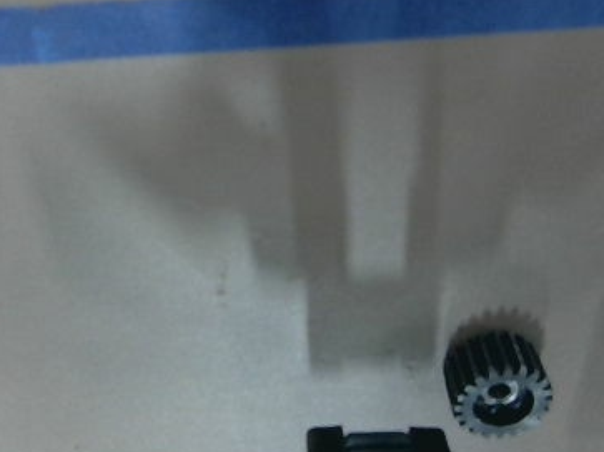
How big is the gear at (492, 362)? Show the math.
Real size: about 2.6 cm
Endpoints: (481, 320), (512, 434)
Size in the image = sqrt((512 - 481)^2 + (434 - 320)^2) = 118 px
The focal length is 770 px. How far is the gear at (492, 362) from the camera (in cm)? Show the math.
Depth = focal length * real size / size in the image = 770 * 2.6 / 118 = 17.0 cm
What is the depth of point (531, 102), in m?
0.139
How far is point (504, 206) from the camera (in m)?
0.150
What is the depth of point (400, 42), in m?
0.132
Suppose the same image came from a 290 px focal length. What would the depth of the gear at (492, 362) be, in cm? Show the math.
Depth = focal length * real size / size in the image = 290 * 2.6 / 118 = 6.4 cm
